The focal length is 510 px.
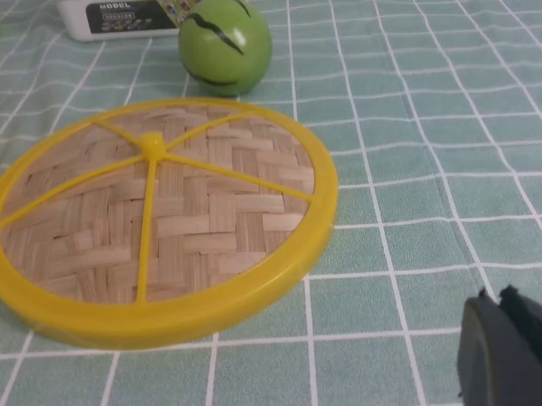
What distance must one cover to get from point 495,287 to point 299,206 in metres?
0.12

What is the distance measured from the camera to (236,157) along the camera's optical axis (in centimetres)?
33.2

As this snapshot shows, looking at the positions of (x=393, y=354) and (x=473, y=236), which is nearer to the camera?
(x=393, y=354)

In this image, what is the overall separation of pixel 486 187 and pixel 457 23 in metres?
0.27

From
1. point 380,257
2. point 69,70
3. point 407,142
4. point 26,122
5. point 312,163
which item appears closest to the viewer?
point 380,257

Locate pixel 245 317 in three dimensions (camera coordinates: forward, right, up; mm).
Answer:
(270, -13, -60)

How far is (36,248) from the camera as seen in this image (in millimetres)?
290

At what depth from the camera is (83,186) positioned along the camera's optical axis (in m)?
0.32

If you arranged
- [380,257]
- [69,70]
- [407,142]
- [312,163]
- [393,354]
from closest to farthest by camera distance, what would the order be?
[393,354] < [380,257] < [312,163] < [407,142] < [69,70]

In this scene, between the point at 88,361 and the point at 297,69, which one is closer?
the point at 88,361

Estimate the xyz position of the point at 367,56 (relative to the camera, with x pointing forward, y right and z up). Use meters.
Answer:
(0.495, 0.093, 0.142)

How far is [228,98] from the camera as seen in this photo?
0.45 m

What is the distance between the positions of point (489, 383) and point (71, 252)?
0.814ft

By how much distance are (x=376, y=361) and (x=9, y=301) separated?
0.619 ft

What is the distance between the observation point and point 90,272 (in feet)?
0.90

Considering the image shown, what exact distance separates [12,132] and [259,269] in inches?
11.00

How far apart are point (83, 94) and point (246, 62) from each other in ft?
0.53

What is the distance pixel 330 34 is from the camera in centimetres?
54.1

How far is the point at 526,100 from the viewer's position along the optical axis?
41.3cm

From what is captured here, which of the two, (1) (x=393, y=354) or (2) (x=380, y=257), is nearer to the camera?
(1) (x=393, y=354)

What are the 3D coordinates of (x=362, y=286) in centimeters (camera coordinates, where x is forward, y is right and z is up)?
(28.2, 5.1, -4.6)

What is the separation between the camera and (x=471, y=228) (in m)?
0.31

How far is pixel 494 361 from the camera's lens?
0.276ft
